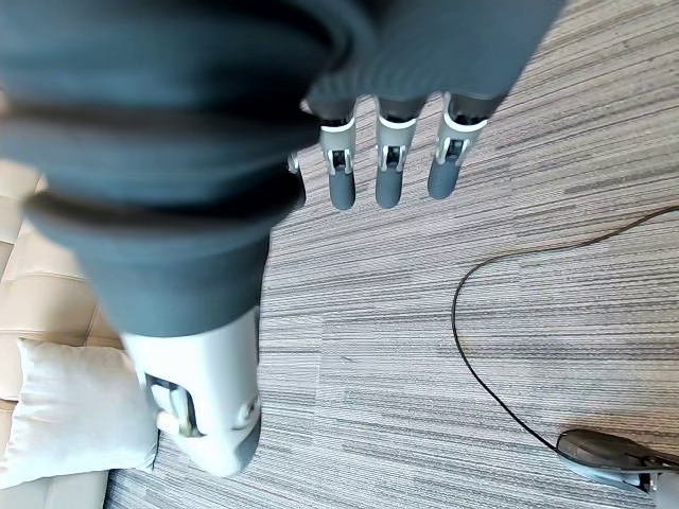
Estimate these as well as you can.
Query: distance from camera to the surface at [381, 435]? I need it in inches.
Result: 28.9 in.
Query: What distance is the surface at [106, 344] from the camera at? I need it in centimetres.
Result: 123.0 cm.
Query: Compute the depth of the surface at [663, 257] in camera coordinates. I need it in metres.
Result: 0.539 m.
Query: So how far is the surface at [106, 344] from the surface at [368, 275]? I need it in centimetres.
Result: 101.5 cm.
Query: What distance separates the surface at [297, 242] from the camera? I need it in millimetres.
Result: 1024 mm.
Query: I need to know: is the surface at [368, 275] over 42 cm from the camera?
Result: Yes.
